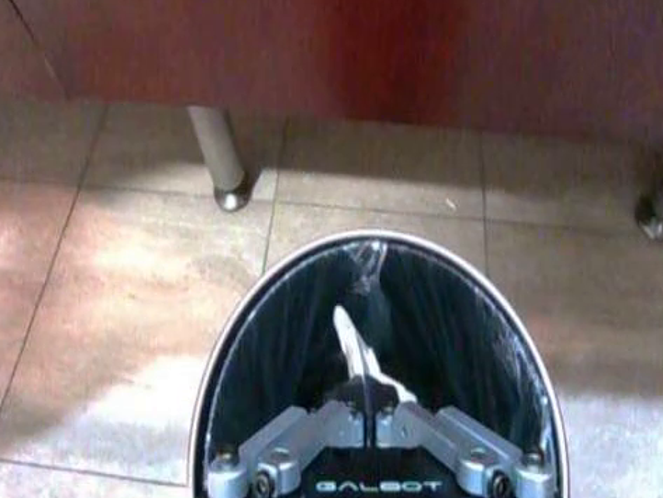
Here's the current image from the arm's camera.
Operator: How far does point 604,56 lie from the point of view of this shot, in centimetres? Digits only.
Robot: 39.2
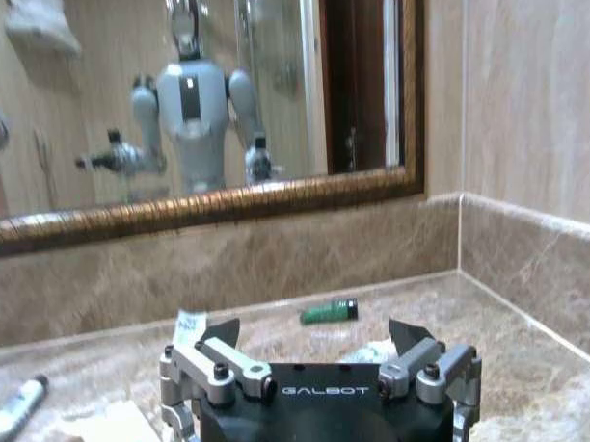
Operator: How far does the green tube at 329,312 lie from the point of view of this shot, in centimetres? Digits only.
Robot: 54.4
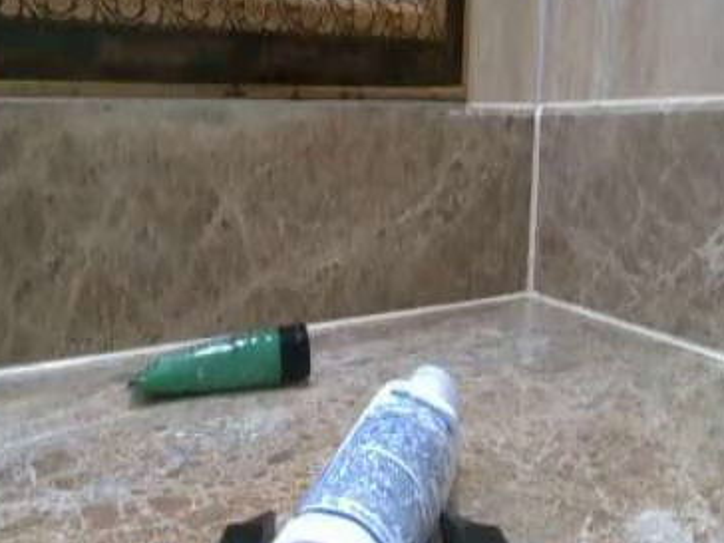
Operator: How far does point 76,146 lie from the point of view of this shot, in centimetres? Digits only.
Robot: 39.5
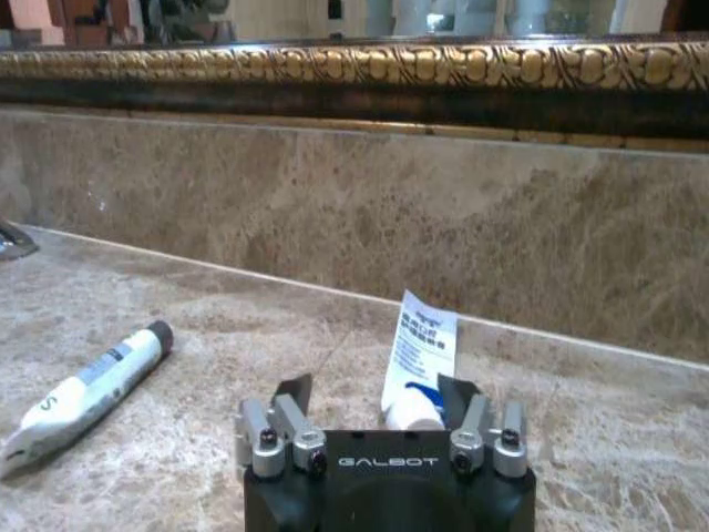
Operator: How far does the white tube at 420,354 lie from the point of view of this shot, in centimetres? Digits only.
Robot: 27.9
